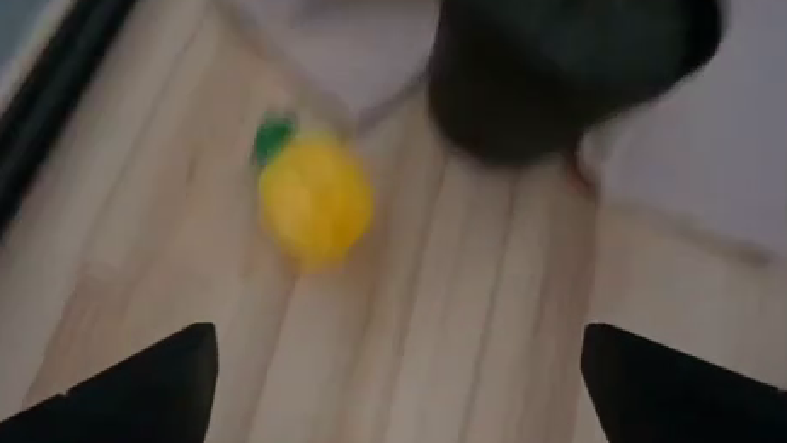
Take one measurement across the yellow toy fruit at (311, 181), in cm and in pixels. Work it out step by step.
Real size: about 5.0 cm
Opposite edges: (266, 226), (345, 148)
Size in the image = sqrt((345 - 266)^2 + (226 - 148)^2) = 111 px
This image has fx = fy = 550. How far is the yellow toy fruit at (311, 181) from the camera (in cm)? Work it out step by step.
Distance from the camera = focal length * real size / size in the image = 550 * 5.0 / 111 = 24.8 cm
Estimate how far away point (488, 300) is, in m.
0.269
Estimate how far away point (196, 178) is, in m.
0.266
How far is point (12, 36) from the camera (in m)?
0.268
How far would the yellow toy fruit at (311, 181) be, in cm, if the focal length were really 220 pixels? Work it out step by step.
Distance from the camera = focal length * real size / size in the image = 220 * 5.0 / 111 = 9.9 cm
